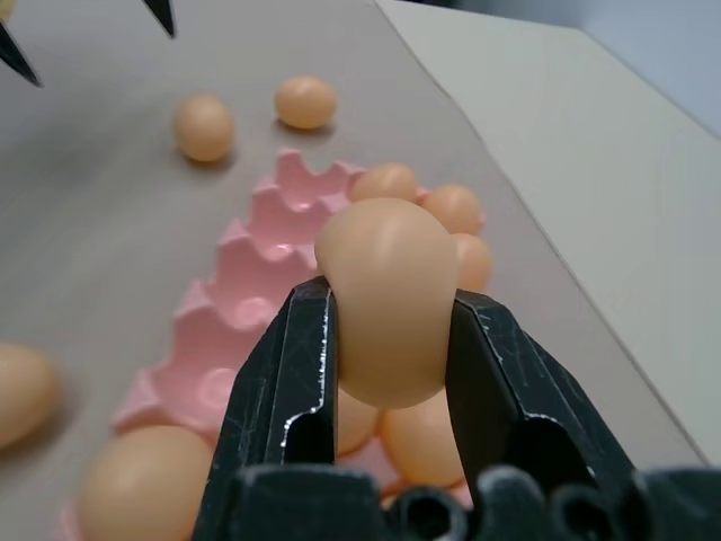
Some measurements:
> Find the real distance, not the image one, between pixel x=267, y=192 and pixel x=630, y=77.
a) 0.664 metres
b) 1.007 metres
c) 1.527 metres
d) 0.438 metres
a
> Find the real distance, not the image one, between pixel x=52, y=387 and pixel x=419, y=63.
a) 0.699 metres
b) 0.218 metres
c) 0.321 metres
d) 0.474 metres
d
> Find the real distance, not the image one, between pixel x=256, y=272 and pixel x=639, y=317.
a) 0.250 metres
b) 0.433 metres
a
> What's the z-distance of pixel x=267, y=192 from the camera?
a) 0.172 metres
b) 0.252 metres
b
